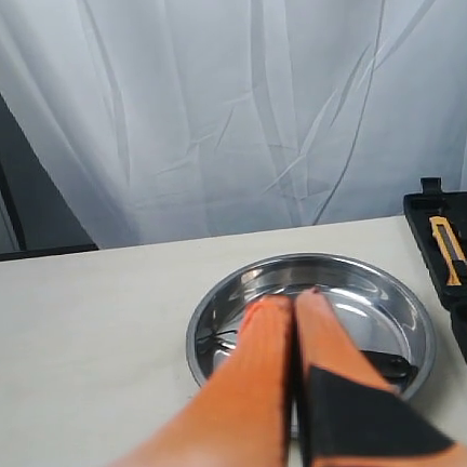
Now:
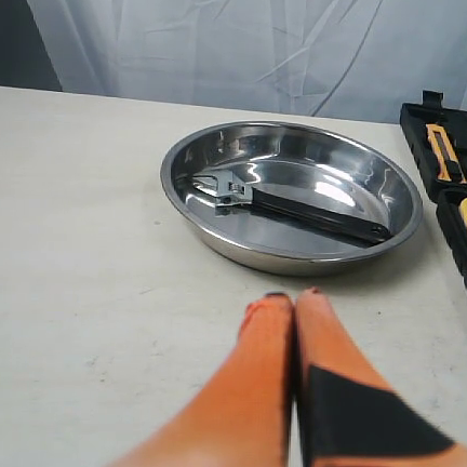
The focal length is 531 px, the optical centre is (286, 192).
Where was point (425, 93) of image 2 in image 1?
[423, 180]
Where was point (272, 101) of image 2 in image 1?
[281, 207]
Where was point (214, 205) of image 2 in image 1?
hidden
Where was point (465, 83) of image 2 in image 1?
[461, 157]
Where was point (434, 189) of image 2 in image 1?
[445, 302]
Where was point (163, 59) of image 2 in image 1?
[173, 193]
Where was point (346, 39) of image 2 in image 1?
[339, 141]
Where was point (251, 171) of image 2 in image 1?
hidden
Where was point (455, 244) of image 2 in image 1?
out of view
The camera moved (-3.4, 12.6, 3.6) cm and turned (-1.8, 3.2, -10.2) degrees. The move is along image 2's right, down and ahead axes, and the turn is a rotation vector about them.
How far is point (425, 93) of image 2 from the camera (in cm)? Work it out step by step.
Match in image 1: (423, 180)
Lens distortion: small
With the camera's turn undone = (423, 180) rotated by (1.8, -3.2, 10.2) degrees = (393, 185)
Parallax in y = 185 - 93 = 92 px
Pixels from centre = 185 - 192 = -7 px
Depth = (focal length * move down - pixels from centre * move ahead) / parallax = (531 * 12.6 - (-7) * 3.6) / 92 = (6690.6 - (-25.2)) / 92 = 6715.8 / 92 = 73.0 cm
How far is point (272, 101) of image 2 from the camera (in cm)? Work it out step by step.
Match in image 1: (281, 207)
Lens distortion: small
With the camera's turn undone = (281, 207) rotated by (1.8, -3.2, 10.2) degrees = (250, 187)
Parallax in y = 187 - 101 = 86 px
Pixels from centre = 187 - 192 = -5 px
Depth = (focal length * move down - pixels from centre * move ahead) / parallax = (531 * 12.6 - (-5) * 3.6) / 86 = (6690.6 - (-18)) / 86 = 6708.6 / 86 = 78.0 cm
